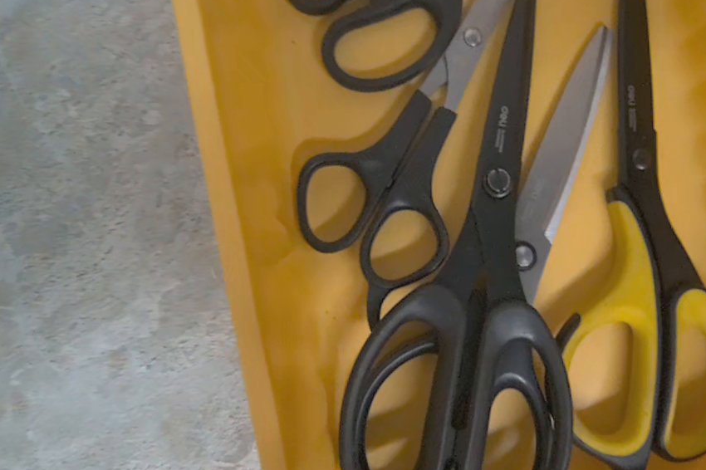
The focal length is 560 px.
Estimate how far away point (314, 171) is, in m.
0.180
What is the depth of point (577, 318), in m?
0.185
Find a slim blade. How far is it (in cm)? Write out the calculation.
Pixel: (542, 203)
Opposite edges: (520, 267), (603, 27)
Size in pixels = √((603 − 520)² + (267 − 27)²) = 254 px
Real size ≈ 8.2 cm
Depth = focal length × real size ÷ size in pixels = 560 × 8.2 ÷ 254 = 18.1 cm
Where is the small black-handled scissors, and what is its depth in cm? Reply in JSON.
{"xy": [487, 338], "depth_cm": 16.3}
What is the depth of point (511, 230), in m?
0.178
